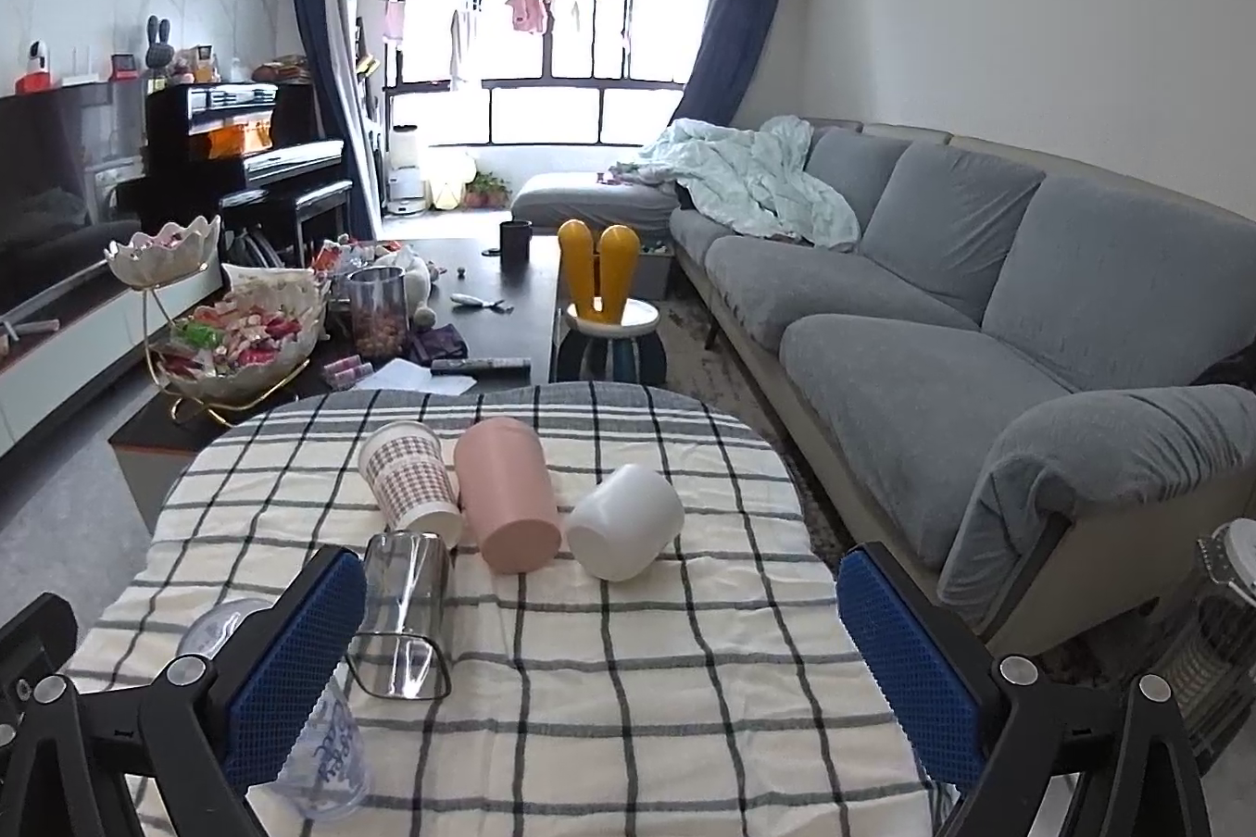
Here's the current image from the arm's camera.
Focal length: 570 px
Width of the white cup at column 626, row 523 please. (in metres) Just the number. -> 0.084
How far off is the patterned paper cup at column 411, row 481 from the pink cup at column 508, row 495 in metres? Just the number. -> 0.075
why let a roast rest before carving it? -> Resting lets the juices settle back into the meat so fewer run out when you cut it.
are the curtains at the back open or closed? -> Open
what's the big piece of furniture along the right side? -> A grey sofa
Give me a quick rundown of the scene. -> It's a living room seen from behind two blue-padded gripper fingers, with a checked cloth in front holding several cups. Behind that are a cluttered dark coffee table, a long grey sofa on the right and a piano on the left. A bright window with dark blue curtains is at the back.
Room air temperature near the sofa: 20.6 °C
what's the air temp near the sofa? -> The air near the sofa is at 20.6 °C.
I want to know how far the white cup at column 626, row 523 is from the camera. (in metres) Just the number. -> 0.371
